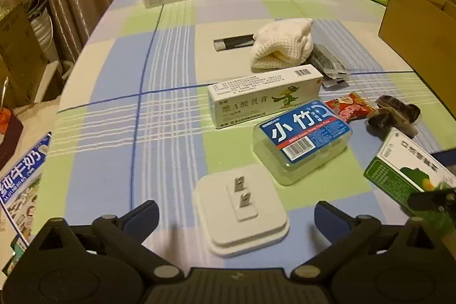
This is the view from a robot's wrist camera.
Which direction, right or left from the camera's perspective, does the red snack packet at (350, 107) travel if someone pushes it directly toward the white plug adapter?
left
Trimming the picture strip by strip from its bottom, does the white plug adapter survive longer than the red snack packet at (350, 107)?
no
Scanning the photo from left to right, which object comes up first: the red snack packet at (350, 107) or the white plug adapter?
the white plug adapter
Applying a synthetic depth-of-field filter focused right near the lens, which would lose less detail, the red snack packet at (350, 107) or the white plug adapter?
the white plug adapter
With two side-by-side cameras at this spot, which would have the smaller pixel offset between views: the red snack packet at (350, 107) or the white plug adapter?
the red snack packet
